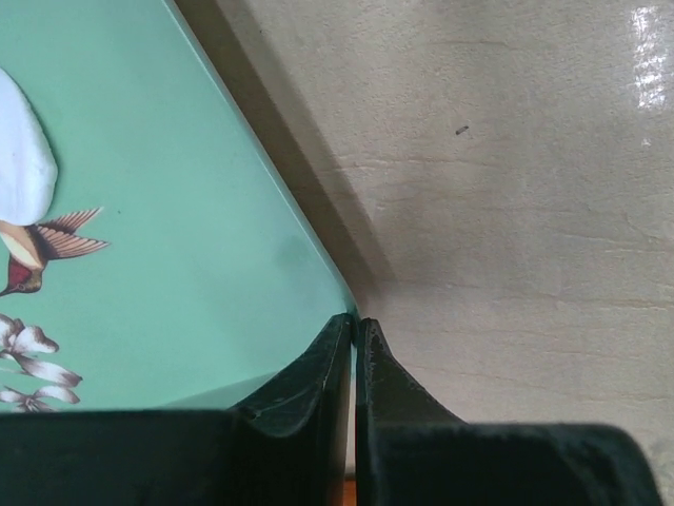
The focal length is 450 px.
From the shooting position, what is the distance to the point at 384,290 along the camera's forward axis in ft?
0.525

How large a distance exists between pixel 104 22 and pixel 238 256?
79 millimetres

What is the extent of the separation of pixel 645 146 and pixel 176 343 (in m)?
0.183

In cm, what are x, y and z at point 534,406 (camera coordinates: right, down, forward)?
(7.9, 6.1, 17.2)

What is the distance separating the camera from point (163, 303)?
184 millimetres

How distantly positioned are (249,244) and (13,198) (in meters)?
0.084

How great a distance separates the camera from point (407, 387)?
8.8cm

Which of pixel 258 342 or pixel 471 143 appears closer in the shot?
pixel 471 143

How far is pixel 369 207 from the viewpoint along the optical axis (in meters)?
0.145

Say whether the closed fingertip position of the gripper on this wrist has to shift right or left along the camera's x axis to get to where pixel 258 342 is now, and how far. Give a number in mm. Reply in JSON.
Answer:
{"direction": "left", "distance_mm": 37}

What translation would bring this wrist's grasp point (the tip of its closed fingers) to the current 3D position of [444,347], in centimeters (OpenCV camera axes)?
(3.4, 1.0, 1.9)

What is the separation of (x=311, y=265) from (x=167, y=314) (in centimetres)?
6.7

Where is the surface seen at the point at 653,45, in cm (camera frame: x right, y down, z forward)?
(7.9, -5.2, 10.5)

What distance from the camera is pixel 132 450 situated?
0.034 meters

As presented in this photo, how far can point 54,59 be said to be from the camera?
0.470 feet

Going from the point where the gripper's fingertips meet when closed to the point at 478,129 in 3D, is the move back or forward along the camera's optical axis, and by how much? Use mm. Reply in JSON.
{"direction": "back", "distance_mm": 23}

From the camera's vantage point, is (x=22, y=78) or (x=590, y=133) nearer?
(x=590, y=133)

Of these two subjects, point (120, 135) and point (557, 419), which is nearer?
point (120, 135)

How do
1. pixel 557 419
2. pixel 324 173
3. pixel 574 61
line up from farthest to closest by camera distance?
pixel 557 419
pixel 324 173
pixel 574 61

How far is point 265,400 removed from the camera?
84 millimetres

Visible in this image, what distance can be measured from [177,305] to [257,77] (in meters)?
0.095

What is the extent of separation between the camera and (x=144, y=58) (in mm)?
137

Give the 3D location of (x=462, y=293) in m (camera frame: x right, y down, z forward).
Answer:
(0.044, 0.014, 0.154)

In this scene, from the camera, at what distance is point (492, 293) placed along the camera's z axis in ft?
0.495

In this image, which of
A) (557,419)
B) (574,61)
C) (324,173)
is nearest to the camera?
(574,61)

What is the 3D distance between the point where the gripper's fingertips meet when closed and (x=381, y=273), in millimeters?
22

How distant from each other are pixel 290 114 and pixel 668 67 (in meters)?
0.102
